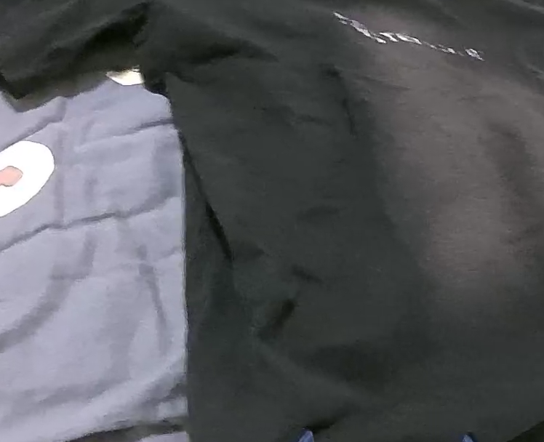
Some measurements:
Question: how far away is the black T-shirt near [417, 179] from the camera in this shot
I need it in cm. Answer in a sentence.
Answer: In this image, the depth of the black T-shirt near [417, 179] is roughly 33.2 centimetres.

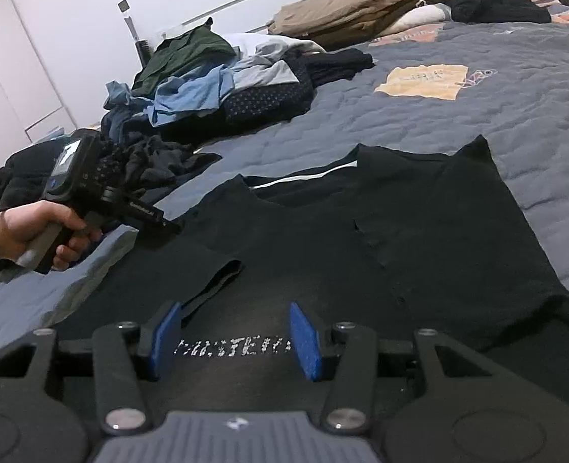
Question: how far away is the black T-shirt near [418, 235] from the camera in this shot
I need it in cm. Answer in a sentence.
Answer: In this image, the depth of the black T-shirt near [418, 235] is roughly 33.2 centimetres.

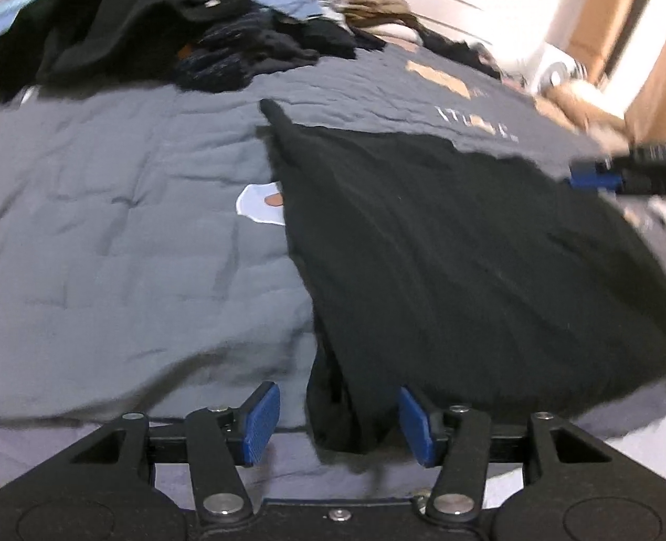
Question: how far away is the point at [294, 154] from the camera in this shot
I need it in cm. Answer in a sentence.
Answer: In this image, the depth of the point at [294, 154] is roughly 32.8 centimetres.

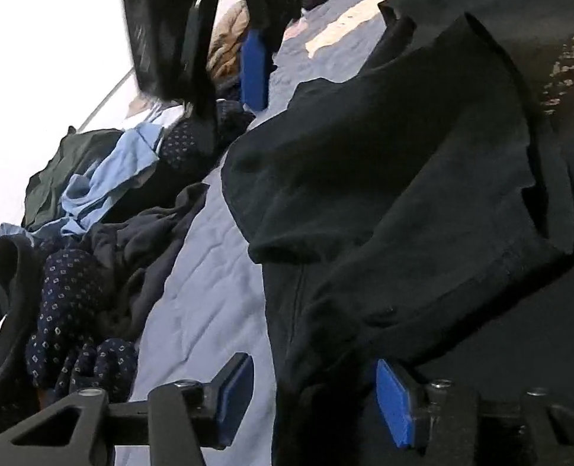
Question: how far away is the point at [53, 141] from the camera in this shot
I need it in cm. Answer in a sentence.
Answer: In this image, the depth of the point at [53, 141] is roughly 157.1 centimetres.

